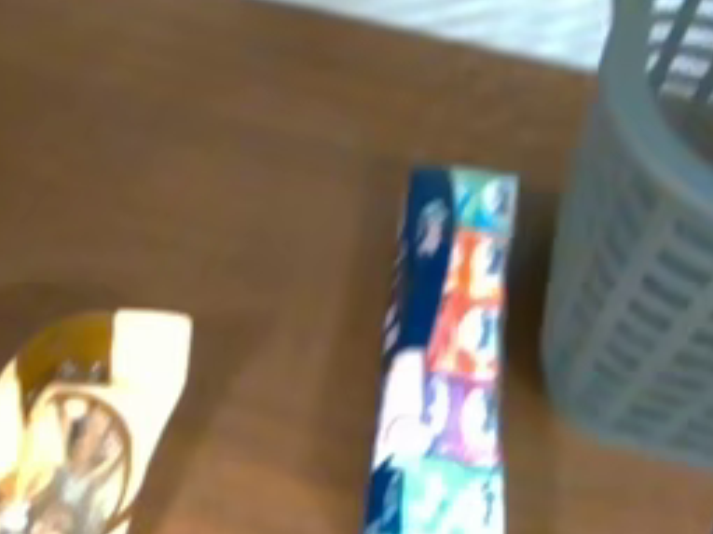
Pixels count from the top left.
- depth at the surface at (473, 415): 530 mm
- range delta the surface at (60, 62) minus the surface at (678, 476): 138 mm
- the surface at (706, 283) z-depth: 407 mm
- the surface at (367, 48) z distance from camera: 780 mm
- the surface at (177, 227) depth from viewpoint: 649 mm
